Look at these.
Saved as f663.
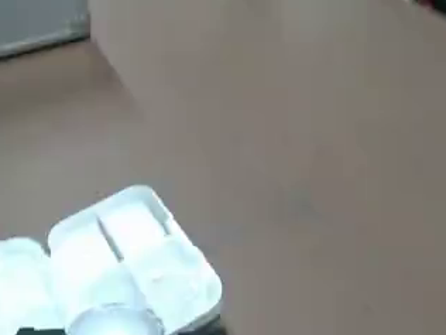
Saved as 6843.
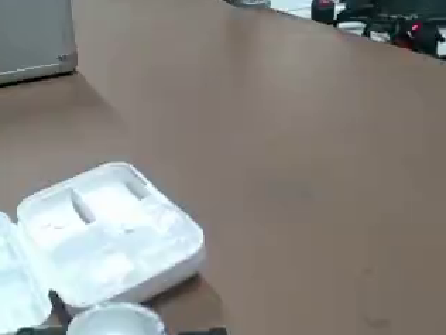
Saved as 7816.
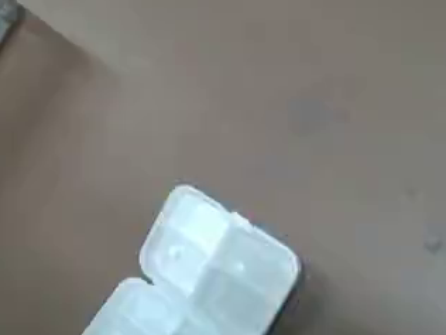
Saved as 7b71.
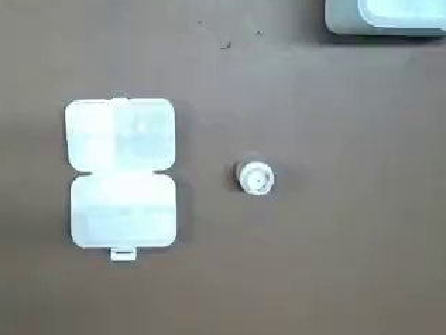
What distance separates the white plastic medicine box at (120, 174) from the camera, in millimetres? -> 560
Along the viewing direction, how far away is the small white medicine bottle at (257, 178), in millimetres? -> 548
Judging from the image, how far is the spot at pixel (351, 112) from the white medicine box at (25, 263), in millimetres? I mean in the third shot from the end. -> 308
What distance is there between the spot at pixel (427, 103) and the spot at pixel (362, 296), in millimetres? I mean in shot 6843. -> 273
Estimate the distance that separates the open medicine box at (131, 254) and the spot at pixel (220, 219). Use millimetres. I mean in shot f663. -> 76
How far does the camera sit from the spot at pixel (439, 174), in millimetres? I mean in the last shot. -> 610
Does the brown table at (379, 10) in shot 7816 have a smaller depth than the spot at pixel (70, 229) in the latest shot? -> Yep.
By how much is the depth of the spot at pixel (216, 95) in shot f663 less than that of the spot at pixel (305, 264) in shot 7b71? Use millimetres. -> 125
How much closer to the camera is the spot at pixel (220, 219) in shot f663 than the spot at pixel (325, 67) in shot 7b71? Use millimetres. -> 209
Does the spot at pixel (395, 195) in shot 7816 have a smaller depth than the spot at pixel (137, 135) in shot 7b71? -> Yep.
